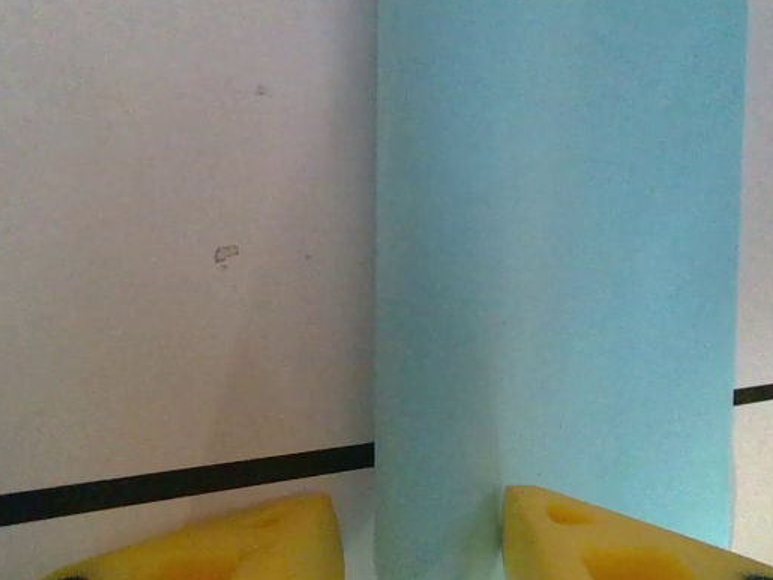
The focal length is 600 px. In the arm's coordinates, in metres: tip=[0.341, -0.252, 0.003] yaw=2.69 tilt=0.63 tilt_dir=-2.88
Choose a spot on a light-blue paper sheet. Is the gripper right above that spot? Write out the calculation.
Light-blue paper sheet: at (562, 71)
Spot straight below the gripper: (401, 506)
Gap right in the picture: about 0.032 m
Gap up in the picture: about 0.073 m
Picture right, in the arm's axes = (cos(yaw), sin(yaw)) = (cos(2.69), sin(2.69)) = (-0.900, 0.436)
Picture up, in the arm's axes = (-sin(yaw), cos(yaw)) = (-0.436, -0.900)
Move = gap right * picture right + gap up * picture up = 0.032 * (-0.900, 0.436) + 0.073 * (-0.436, -0.900) = (-0.061, -0.052) m
Goal = tip + move = (0.341, -0.252) + (-0.061, -0.052) = (0.280, -0.304) m
Length of the move = sqrt((-0.061)^2 + (-0.052)^2) = 0.080 m
Lined up (within 0.02 m)? 0.080 >= 0.02, so no
